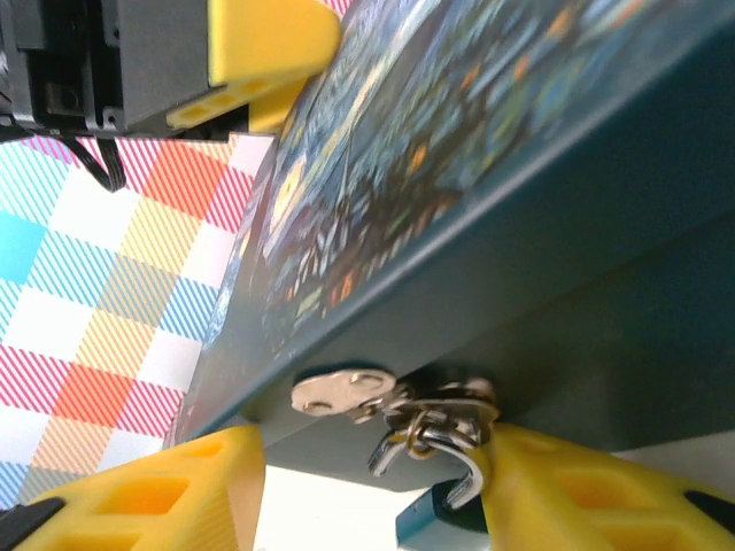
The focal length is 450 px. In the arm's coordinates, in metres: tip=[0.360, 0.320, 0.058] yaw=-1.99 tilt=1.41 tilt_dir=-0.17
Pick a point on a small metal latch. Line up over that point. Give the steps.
Small metal latch: pixel (448, 418)
Spot straight below the gripper: (369, 447)
Gap right in the picture: about 0.022 m
Gap up in the picture: about -0.002 m
Picture right, in the arm's axes = (cos(yaw), sin(yaw)) = (cos(-1.99), sin(-1.99)) = (-0.407, -0.913)
Picture up, in the arm's axes = (-sin(yaw), cos(yaw)) = (0.913, -0.407)
Move = gap right * picture right + gap up * picture up = 0.022 * (-0.407, -0.913) + (-0.002) * (0.913, -0.407) = (-0.011, -0.019) m
Target = tip + move = (0.360, 0.320) + (-0.011, -0.019) = (0.349, 0.301) m
Distance to move = sqrt((-0.011)^2 + (-0.019)^2) = 0.022 m
Lined up before moving (within 0.02 m)? 0.022 >= 0.02, so no
